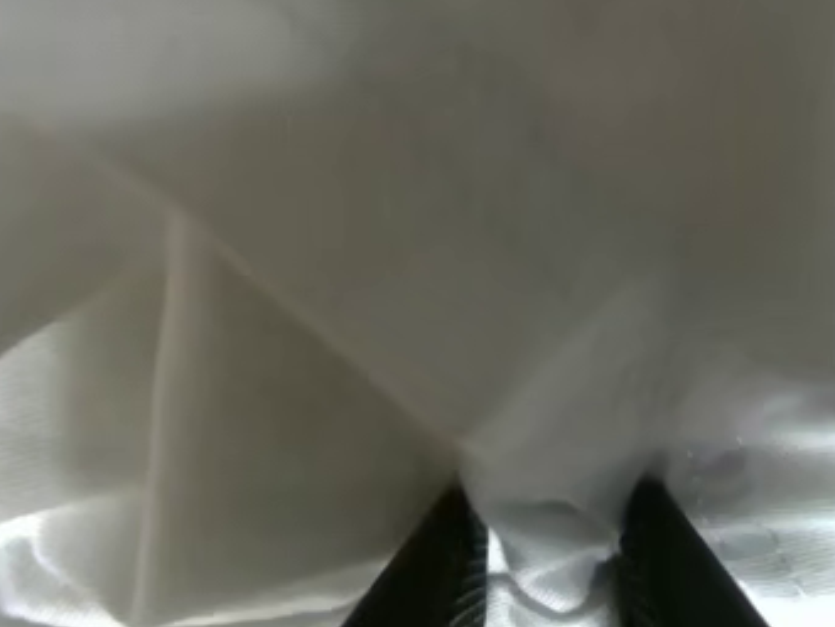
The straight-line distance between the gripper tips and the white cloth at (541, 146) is 4.6 cm.
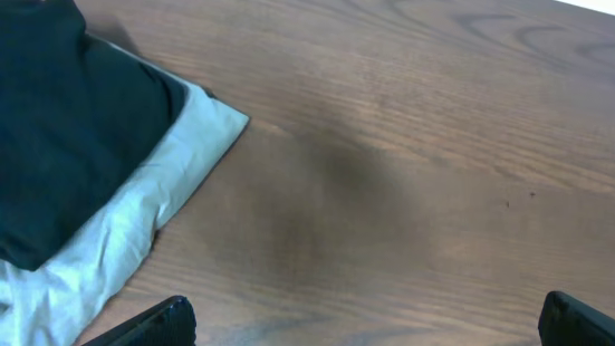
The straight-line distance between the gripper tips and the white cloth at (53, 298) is 27.7 cm.
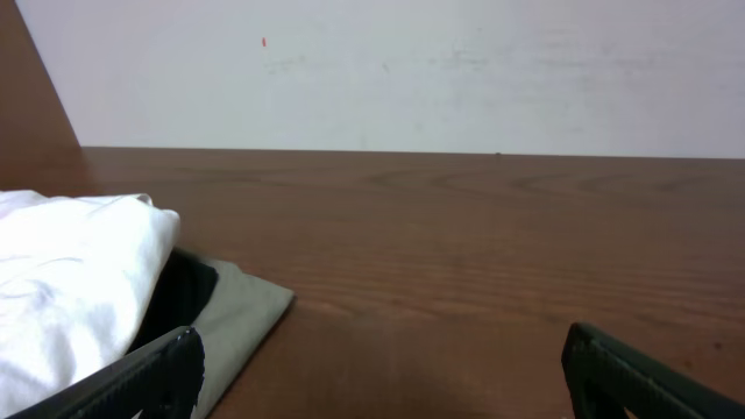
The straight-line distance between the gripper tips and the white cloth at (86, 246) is 22.1 cm.
